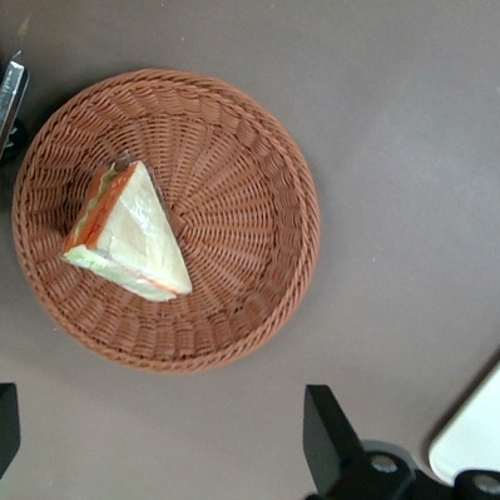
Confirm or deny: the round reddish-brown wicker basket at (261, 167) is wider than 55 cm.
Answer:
No.
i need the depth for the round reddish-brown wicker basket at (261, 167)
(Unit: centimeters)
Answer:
47.4 cm.
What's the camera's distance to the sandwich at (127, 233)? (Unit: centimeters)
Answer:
41.3 cm.
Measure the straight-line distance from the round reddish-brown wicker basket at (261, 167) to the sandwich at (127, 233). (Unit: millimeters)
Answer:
151 mm.
